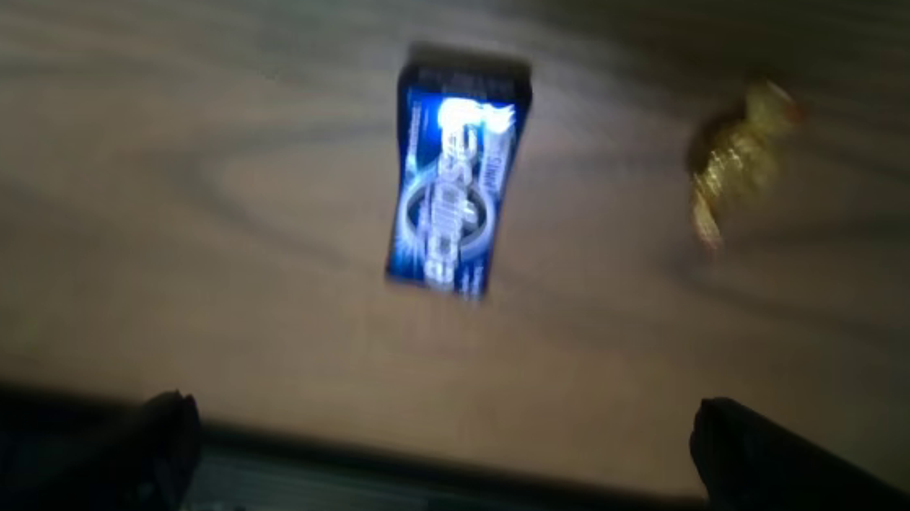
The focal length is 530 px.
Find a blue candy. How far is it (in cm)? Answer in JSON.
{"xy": [455, 181], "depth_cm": 16.7}
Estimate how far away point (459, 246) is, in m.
0.182
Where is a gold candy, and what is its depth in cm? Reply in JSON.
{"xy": [741, 163], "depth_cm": 17.0}
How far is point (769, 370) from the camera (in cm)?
23.8
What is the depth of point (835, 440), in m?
0.262
